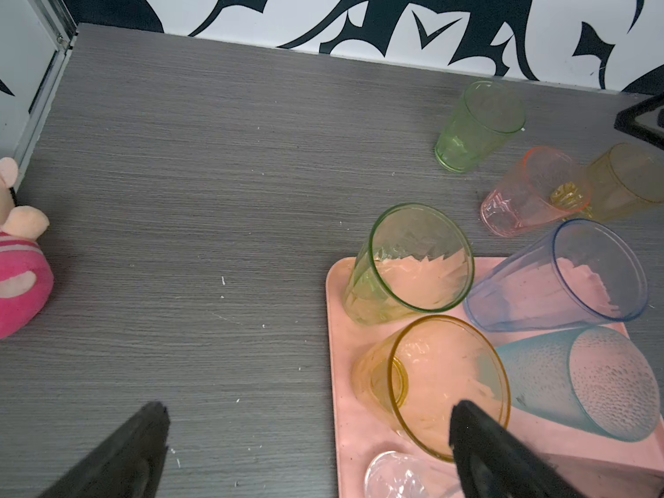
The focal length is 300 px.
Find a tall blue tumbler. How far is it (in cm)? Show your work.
Location: (535, 285)
Opposite edges: (547, 234), (559, 328)
Size in pixels = √((559 − 547)² + (328 − 234)²) = 95 px
Real size ≈ 7.9 cm
Distance from the camera = focal length × real size / size in pixels = 300 × 7.9 / 95 = 24.9 cm
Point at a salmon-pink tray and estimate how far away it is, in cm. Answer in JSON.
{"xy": [365, 437], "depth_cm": 29.7}
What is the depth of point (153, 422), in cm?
8.7
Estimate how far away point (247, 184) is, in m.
0.393
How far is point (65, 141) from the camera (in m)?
0.384
